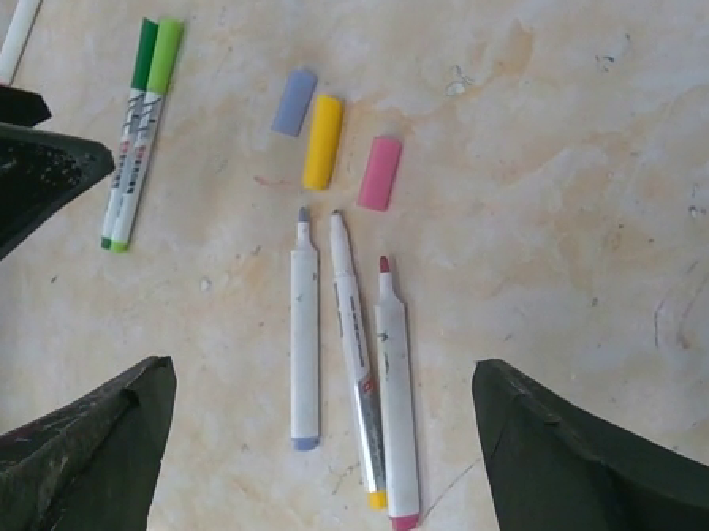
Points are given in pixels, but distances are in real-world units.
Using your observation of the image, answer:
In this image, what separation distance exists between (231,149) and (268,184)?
3.5 centimetres

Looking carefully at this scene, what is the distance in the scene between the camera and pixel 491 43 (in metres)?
0.244

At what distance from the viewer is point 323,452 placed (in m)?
0.285

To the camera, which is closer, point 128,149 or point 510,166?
point 510,166

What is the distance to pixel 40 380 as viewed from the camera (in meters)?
0.444

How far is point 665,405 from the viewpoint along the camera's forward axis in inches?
7.93

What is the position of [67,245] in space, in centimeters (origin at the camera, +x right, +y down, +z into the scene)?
(-20.0, -1.4, 42.7)

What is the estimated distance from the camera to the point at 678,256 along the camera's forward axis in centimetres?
20.1

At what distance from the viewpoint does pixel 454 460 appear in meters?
0.245

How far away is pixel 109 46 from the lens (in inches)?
15.90

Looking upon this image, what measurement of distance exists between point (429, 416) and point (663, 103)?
14.3 centimetres

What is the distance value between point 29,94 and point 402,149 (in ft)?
0.566

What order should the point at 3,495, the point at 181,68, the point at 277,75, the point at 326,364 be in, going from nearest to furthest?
the point at 3,495 → the point at 326,364 → the point at 277,75 → the point at 181,68

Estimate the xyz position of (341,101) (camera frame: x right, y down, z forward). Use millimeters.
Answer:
(-6, -75, 286)

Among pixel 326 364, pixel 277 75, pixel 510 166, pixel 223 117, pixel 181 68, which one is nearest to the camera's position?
pixel 510 166

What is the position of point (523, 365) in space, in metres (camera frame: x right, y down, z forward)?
(0.062, 0.037, 0.231)

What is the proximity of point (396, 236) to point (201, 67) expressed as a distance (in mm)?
164

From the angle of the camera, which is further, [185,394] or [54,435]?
[185,394]

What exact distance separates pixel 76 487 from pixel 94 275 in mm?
342

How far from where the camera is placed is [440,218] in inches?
9.99

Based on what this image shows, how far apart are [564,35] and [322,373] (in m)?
0.172

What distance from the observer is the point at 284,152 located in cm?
30.7

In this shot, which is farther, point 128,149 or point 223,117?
point 128,149
